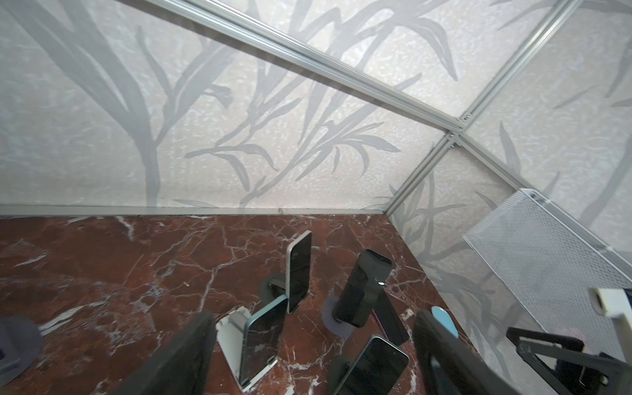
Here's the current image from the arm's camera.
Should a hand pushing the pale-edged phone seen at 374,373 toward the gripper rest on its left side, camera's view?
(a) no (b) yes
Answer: a
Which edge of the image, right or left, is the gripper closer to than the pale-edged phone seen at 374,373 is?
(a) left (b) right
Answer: a
